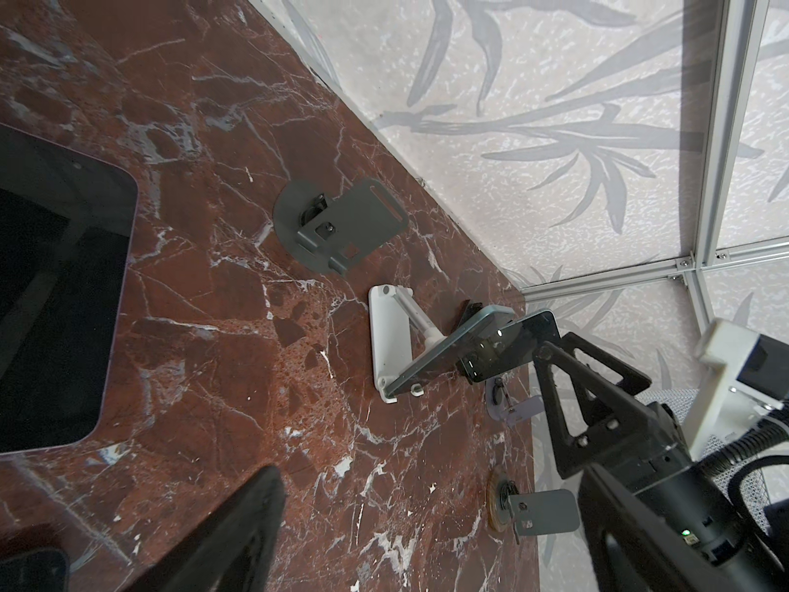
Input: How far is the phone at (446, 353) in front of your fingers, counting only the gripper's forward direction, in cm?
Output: Approx. 21.0 cm.
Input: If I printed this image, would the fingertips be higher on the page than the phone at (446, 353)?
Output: No.
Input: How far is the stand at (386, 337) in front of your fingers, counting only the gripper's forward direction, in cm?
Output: Approx. 25.9 cm.
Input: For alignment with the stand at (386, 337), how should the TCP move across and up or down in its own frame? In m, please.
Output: The gripper should go 0.047 m left and 0.124 m down.
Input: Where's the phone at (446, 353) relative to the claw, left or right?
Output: That's right.
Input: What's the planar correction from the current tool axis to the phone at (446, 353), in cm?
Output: The sideways and vertical offset from the gripper's axis to the phone at (446, 353) is 1.8 cm right and 11.0 cm down.
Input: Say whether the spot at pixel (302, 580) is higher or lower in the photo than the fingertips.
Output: The spot at pixel (302, 580) is lower in the photo.
